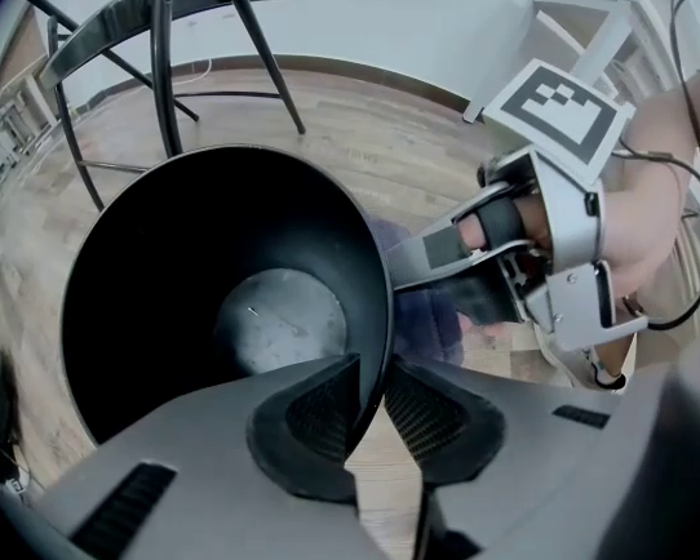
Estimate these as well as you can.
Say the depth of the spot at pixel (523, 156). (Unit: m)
About 0.055 m
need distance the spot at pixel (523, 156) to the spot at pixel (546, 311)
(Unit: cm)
About 8.1 cm
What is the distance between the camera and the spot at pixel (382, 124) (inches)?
About 21.8 in
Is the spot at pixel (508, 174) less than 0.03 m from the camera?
No
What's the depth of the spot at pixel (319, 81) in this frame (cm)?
About 63.7 cm
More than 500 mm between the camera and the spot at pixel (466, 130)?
Yes
